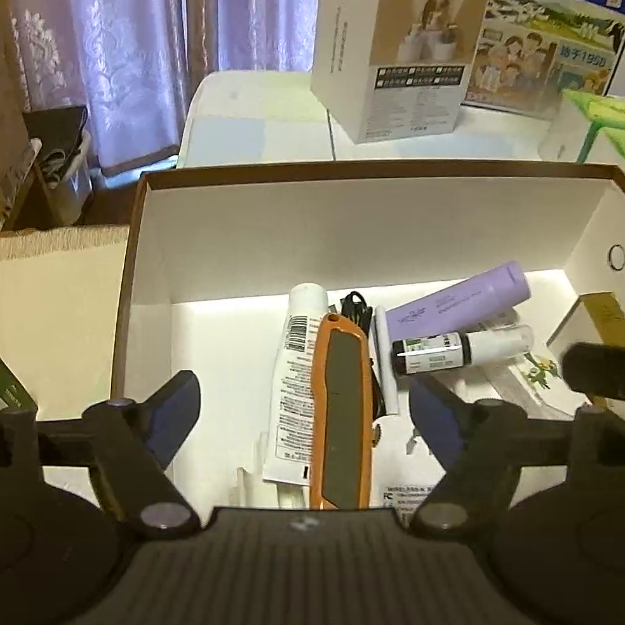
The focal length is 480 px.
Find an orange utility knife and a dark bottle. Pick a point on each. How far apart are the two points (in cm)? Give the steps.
Orange utility knife: at (342, 413), depth ~ 23.9 cm
Dark bottle: at (430, 353), depth ~ 27.8 cm
Gap in the image plane ~ 6.2 cm
Depth gap = 27.8 - 23.9 = 3.9 cm
Straight-line distance = sqrt(gap in the image plane**2 + depth gap**2) = sqrt(6.2**2 + 3.9**2) = 7.3 cm
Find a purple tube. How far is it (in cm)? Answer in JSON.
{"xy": [458, 302], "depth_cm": 29.4}
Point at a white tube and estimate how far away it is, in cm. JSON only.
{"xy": [296, 369], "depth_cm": 27.4}
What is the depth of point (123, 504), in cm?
6.2
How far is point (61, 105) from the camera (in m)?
1.41
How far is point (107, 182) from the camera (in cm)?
157.6
